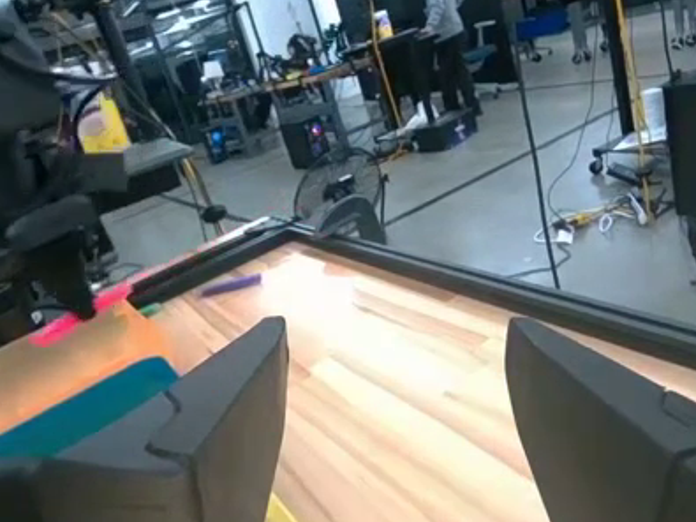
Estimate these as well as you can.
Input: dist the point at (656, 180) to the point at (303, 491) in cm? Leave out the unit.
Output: 265.0
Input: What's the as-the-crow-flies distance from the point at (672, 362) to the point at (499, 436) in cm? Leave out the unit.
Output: 12.5
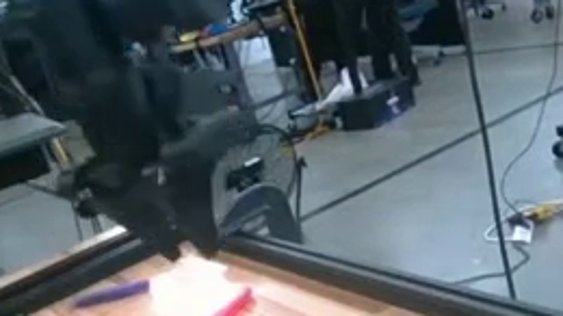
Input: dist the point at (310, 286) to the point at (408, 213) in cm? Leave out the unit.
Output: 242.1
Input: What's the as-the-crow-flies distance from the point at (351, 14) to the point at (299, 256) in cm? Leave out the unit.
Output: 406.7
